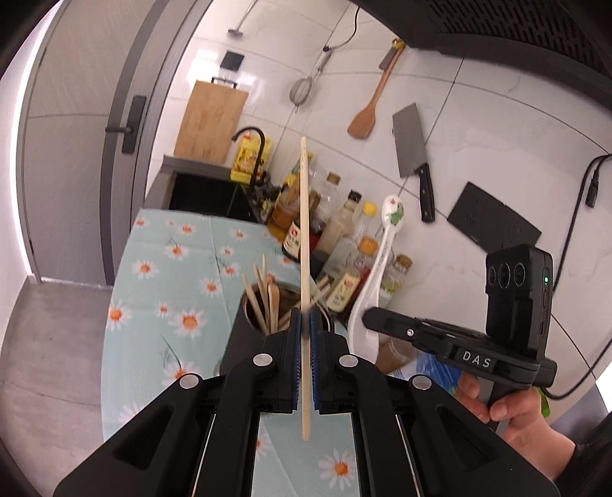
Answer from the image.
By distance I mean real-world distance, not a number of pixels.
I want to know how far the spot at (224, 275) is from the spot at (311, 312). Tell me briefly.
Looks like 0.415 m.
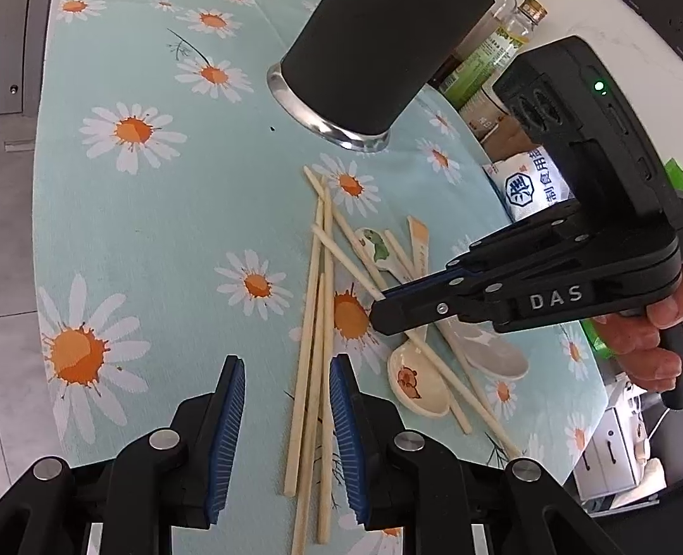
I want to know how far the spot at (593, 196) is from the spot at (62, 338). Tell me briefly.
Looks like 0.224 m.
